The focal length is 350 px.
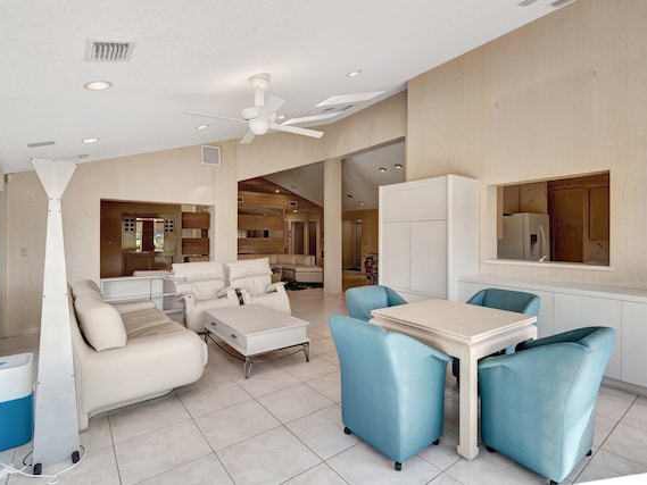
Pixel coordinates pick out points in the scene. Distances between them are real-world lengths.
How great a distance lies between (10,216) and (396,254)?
552 centimetres

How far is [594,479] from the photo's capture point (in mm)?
1955

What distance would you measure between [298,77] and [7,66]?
7.70 feet

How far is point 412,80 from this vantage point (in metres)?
5.39

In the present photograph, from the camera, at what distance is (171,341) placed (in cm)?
302

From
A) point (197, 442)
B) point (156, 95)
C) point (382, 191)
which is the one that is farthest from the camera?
point (382, 191)

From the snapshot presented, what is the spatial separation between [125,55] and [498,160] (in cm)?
407

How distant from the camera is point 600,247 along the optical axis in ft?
20.4

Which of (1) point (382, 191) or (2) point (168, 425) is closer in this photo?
(2) point (168, 425)

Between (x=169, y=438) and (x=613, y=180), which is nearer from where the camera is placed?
(x=169, y=438)

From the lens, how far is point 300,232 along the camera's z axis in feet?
47.1

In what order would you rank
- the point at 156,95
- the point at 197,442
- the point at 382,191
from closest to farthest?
1. the point at 197,442
2. the point at 156,95
3. the point at 382,191

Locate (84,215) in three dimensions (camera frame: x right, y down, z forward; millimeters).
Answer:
(-3910, -449, 5942)

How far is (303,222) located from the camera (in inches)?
559

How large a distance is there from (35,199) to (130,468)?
4.86 meters

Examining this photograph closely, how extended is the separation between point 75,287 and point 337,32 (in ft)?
12.1

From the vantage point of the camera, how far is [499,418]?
210 centimetres

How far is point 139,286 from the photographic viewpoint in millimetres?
6307

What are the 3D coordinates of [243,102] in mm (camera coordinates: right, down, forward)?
(-900, -1591, 4049)

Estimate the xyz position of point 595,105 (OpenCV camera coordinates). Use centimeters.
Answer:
(280, -142, 353)

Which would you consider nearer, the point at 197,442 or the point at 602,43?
the point at 197,442

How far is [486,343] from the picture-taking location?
222 cm

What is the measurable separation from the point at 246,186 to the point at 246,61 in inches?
377
